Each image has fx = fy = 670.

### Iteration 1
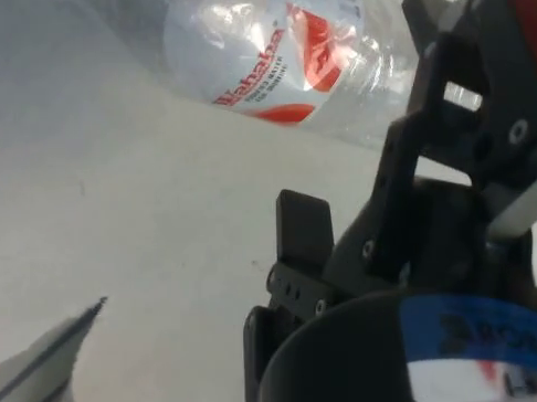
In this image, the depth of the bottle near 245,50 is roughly 236 millimeters.
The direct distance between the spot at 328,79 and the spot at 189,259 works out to 205 millimeters.
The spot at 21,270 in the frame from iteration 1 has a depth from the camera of 379 millimeters.
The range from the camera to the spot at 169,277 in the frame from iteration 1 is 439 millimeters.

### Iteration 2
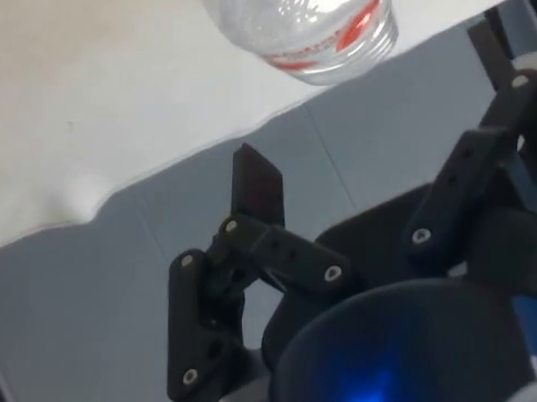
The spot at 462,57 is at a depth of 1274 millimeters.

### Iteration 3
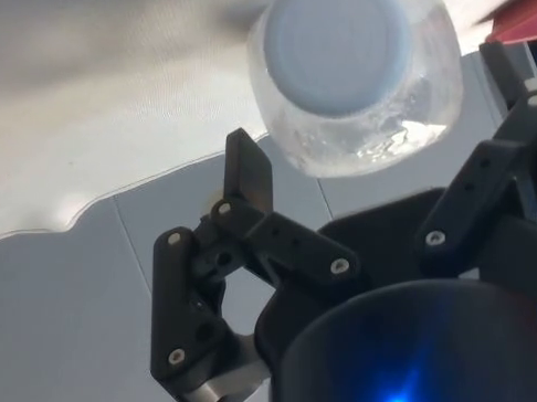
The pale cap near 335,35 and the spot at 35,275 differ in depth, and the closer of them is the pale cap near 335,35.
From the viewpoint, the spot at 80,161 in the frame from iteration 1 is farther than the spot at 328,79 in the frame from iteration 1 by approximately 72 millimeters.
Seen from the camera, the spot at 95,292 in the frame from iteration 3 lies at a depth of 1220 millimeters.
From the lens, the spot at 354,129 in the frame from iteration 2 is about 1275 millimeters away.
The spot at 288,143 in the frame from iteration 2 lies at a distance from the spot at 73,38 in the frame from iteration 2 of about 977 millimeters.
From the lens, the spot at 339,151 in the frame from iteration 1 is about 404 millimeters away.
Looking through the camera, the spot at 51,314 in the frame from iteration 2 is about 1252 millimeters away.
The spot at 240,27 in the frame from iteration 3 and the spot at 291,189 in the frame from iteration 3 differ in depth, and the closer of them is the spot at 240,27 in the frame from iteration 3.
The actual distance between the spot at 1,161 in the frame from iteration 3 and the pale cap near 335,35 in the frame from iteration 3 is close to 219 millimeters.
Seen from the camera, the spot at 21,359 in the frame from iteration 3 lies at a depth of 1210 millimeters.
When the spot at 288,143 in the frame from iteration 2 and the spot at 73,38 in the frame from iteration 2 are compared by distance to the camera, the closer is the spot at 73,38 in the frame from iteration 2.
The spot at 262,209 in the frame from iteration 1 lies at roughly 420 millimeters from the camera.
